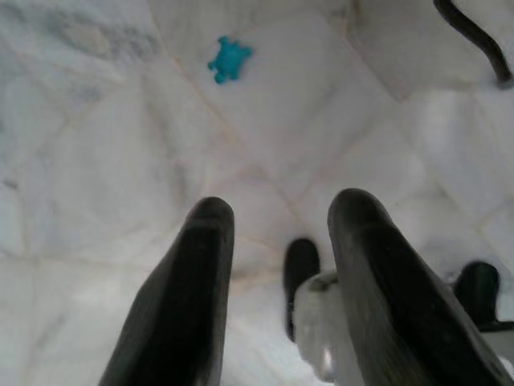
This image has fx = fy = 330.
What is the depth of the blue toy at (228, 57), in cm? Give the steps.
Real span ≈ 9.1 cm
Opposite edges: (215, 80), (238, 41)
Span in the image = √((238 - 215)² + (80 - 41)²) = 45 px
Depth = focal length · real span / span in the image = 330 · 9.1 / 45 = 66.7 cm
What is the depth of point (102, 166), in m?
0.675
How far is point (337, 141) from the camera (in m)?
0.641
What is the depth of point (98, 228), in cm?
67.1
